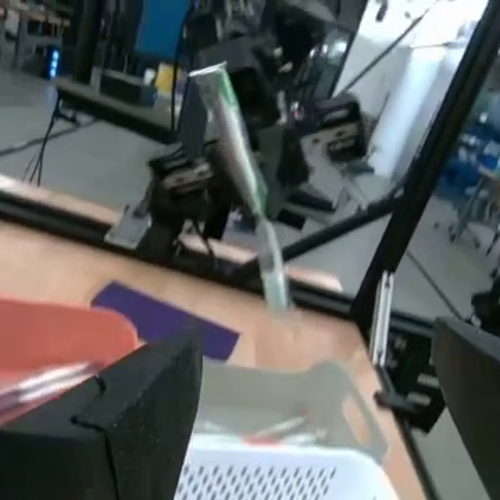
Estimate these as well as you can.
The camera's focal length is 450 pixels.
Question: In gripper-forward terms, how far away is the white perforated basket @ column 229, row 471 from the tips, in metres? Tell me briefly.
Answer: About 0.161 m along the axis.

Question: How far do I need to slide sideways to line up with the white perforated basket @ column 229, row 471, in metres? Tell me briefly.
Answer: Maybe 0.044 m to the left.

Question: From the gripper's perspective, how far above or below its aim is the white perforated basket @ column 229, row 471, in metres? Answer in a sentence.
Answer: Shift 0.209 m down to line up.

